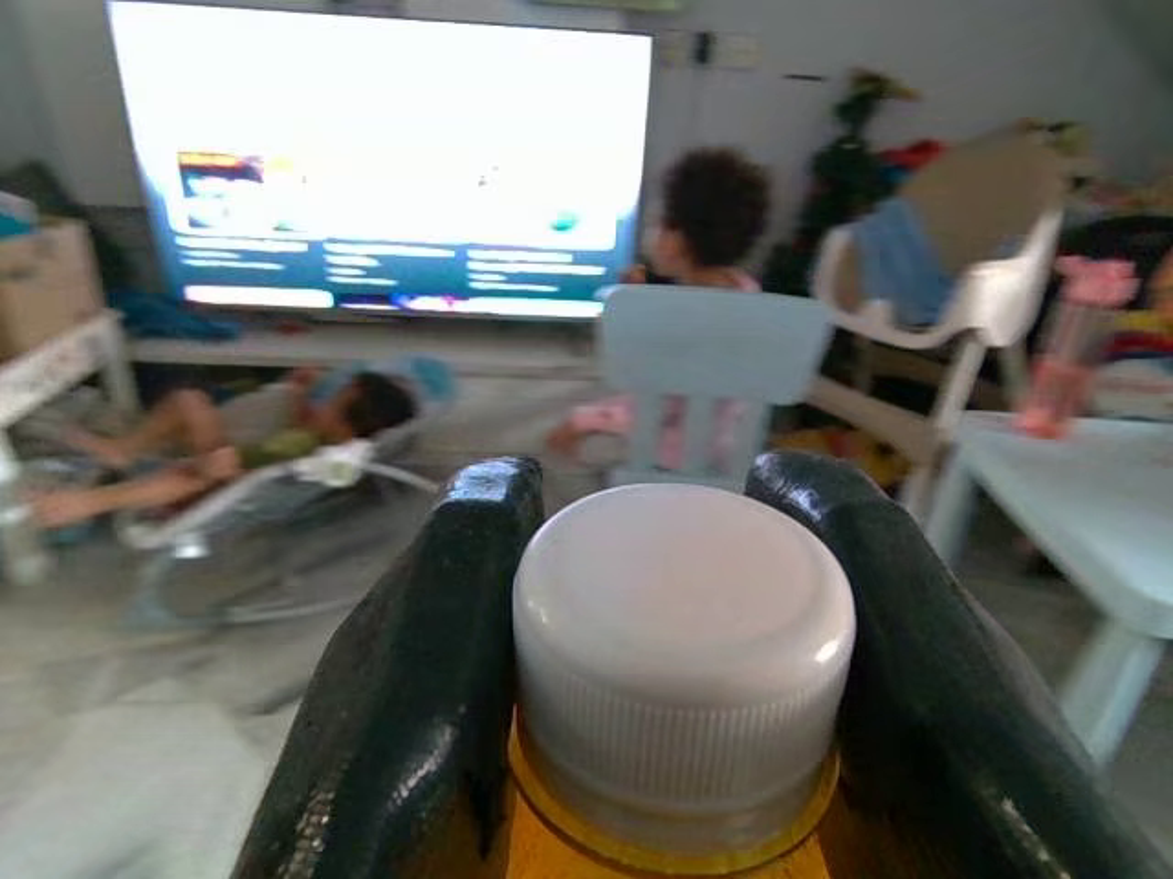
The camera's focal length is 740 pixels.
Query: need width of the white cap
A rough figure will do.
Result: about 3 cm
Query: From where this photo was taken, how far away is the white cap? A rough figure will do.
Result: about 6 cm
